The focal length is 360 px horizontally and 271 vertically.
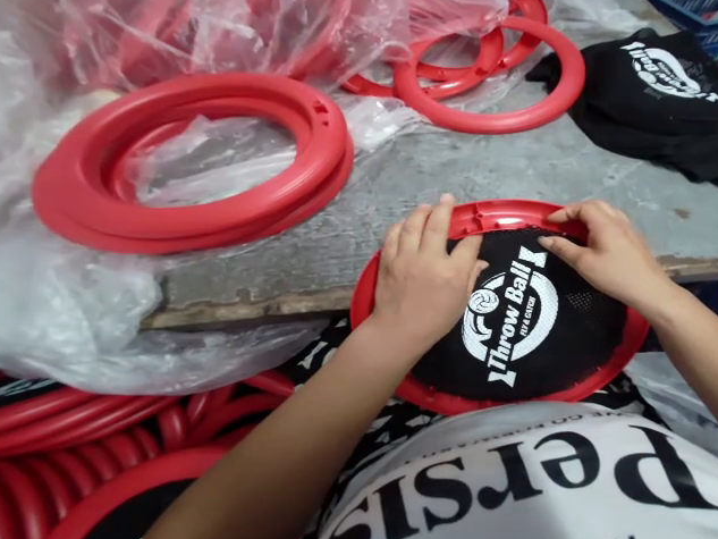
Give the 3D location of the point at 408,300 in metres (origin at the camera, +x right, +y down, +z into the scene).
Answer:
(0.041, 0.032, 0.297)

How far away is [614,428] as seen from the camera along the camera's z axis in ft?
0.680

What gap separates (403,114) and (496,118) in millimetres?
132

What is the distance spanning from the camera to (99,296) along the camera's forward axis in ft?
1.389

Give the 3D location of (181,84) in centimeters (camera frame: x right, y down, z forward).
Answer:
(-20.7, -29.2, 46.3)

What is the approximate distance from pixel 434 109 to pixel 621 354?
0.467 m

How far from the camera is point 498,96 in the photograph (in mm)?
465

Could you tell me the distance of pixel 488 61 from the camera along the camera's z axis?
0.464 m

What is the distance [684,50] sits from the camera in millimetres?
794

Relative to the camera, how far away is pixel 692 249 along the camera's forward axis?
313 millimetres

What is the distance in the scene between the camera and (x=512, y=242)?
31.9 centimetres

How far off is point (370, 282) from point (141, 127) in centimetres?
37.7

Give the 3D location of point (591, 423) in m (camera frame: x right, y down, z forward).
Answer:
(0.143, 0.128, 0.219)

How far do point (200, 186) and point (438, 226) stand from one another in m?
0.328

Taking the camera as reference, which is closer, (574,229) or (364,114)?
(574,229)

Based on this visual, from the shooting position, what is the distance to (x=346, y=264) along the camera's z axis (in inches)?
16.29

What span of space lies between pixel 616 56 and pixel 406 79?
31.0cm

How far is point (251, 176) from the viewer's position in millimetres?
479

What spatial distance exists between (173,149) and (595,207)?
19.54 inches
